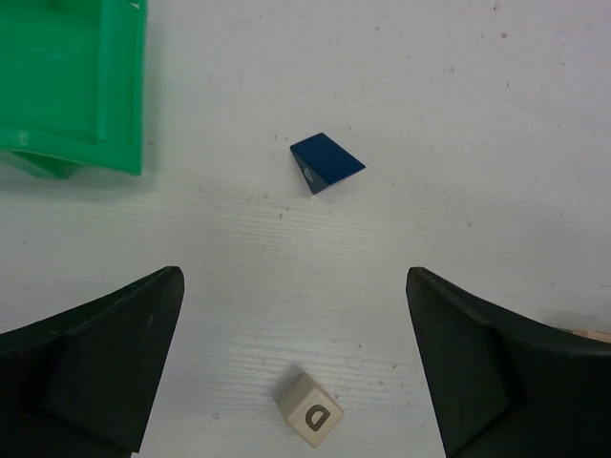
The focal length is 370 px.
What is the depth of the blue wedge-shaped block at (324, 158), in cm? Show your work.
Physical size ≈ 3.3 cm
Edges: (301, 171), (343, 149)
Size in pixels = sqrt((343 - 301)^2 + (171 - 149)^2) = 47 px
Distance = focal length * physical size / size in pixels = 370 * 3.3 / 47 = 26.0 cm
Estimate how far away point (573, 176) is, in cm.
35.6
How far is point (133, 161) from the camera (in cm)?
21.9
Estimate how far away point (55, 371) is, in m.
0.077
